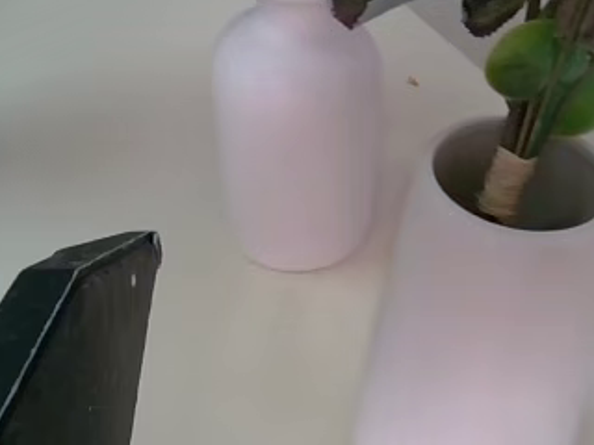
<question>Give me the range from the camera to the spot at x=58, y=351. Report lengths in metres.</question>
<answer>0.069 metres</answer>
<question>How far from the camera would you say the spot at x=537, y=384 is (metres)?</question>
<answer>0.210 metres</answer>
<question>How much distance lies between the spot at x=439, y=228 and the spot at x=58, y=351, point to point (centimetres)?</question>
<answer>13.7 centimetres</answer>
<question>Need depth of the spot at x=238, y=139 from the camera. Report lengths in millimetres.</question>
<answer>313 millimetres</answer>
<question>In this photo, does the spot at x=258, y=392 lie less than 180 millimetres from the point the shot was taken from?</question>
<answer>No</answer>
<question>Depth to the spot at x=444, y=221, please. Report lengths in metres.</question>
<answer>0.189 metres</answer>
